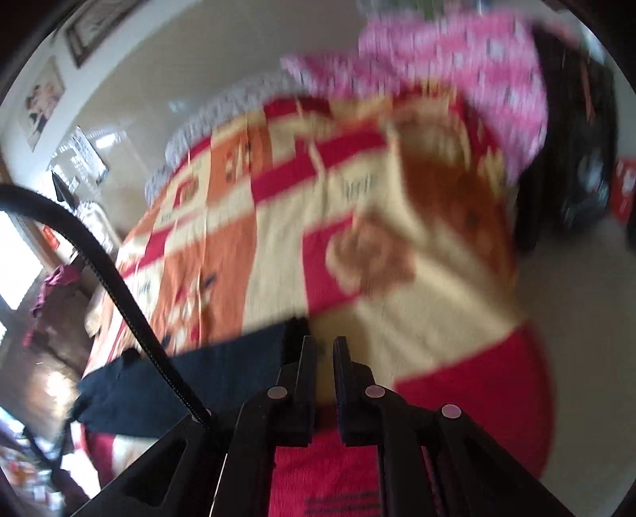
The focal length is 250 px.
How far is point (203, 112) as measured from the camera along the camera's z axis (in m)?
0.86

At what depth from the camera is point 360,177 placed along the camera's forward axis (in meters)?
0.34

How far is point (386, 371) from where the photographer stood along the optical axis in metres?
0.16

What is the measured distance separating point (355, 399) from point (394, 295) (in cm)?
13.9

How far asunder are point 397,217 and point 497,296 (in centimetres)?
14.7

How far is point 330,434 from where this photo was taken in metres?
0.15

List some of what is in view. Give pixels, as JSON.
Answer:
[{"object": "black cable", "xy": [111, 278]}, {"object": "pants", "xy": [190, 382]}]

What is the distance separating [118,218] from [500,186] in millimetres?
2212

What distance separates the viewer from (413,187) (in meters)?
0.28

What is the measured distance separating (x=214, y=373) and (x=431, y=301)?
0.21m

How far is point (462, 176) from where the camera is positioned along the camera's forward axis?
1.133 ft

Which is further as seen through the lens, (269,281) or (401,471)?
(269,281)

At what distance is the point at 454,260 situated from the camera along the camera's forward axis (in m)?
0.19

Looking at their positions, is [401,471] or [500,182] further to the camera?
[500,182]

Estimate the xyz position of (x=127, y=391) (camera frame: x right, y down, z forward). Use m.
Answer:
(-0.271, 0.154, 0.239)

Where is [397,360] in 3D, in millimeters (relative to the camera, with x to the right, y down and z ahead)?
(56, 56, 164)

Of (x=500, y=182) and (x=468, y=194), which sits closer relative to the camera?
(x=468, y=194)

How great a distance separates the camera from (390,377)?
0.518 feet
